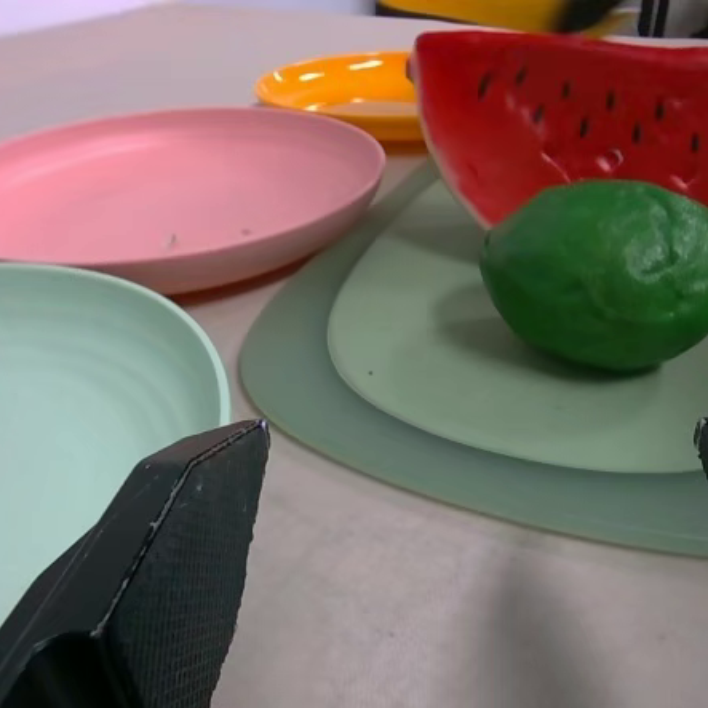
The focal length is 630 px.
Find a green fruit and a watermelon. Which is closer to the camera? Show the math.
Green fruit: at (609, 270), depth ≈ 15.9 cm
Watermelon: at (651, 120), depth ≈ 21.3 cm
Comparison: 15.9 < 21.3
Closer to the camera: green fruit
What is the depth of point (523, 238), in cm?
17.3
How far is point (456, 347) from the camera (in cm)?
19.9
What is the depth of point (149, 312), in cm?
18.6
